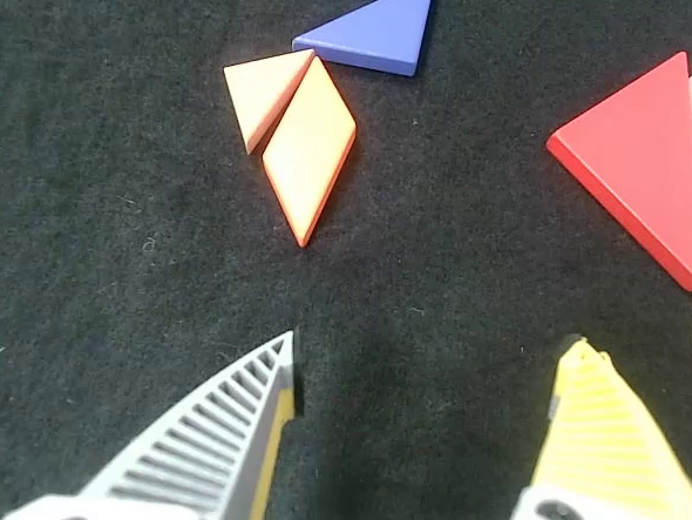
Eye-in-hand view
In camera coordinates, the point at <175, 322> has a depth of 166 mm.
In camera coordinates, the point at <577, 89> has a depth of 207 mm.
In camera coordinates, the point at <604, 17> has a depth of 222 mm.
In camera coordinates, the point at <565, 299> has a depth of 176 mm.
In camera coordinates, the point at <205, 480> has a depth of 84 mm.
In camera coordinates, the point at <34, 82> has a depth of 196 mm.
The point at <204, 25> appears at a camera distance of 212 mm.
